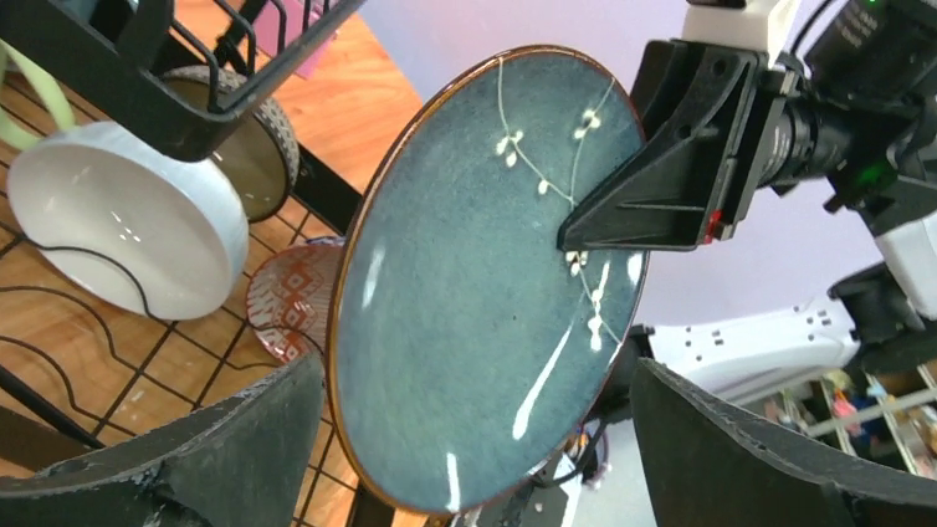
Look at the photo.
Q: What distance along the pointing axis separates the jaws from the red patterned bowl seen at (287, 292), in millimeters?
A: 177 mm
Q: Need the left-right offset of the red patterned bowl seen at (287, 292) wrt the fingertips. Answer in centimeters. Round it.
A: left by 14 cm
